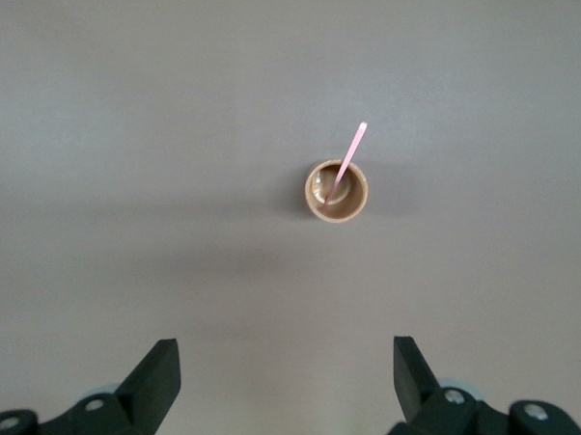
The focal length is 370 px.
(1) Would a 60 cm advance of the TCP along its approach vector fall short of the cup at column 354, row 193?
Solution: No
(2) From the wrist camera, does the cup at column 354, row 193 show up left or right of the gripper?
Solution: Right
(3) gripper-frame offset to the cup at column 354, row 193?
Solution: 7.8 cm right, 3.7 cm up, 39.2 cm forward
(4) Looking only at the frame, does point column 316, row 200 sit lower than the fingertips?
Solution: No
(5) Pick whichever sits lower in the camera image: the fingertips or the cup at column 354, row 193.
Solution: The fingertips
